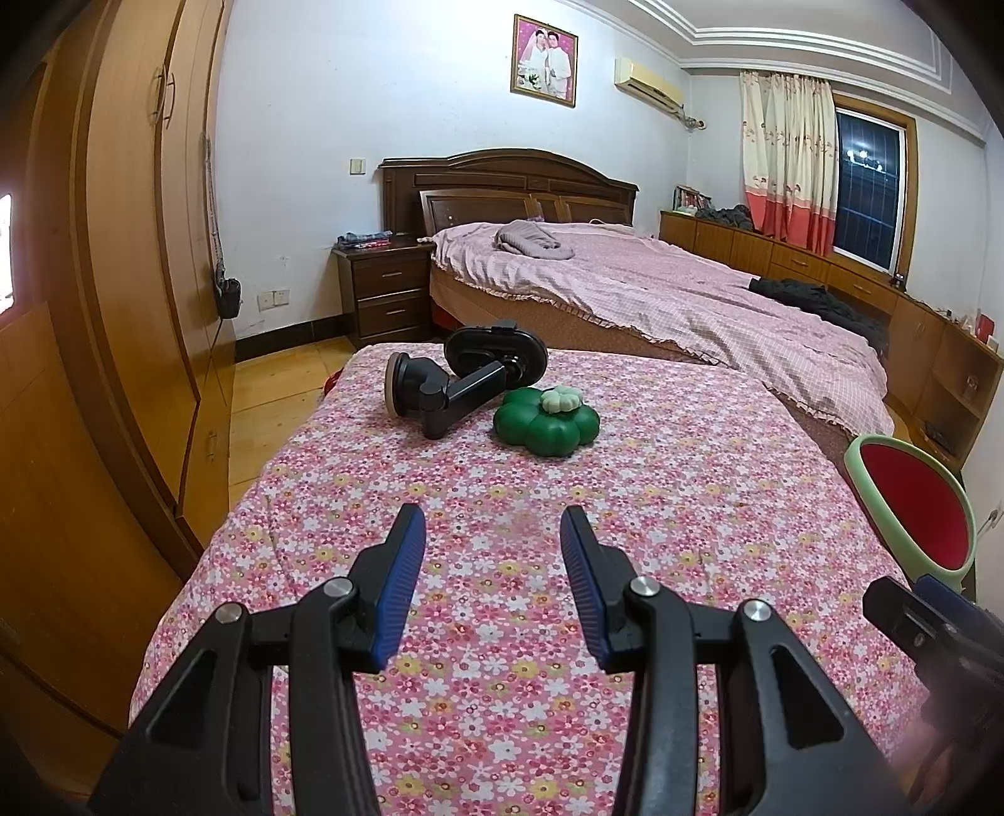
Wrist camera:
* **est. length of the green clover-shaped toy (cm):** 10
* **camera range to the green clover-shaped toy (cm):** 32
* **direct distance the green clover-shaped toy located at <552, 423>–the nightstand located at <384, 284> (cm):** 165
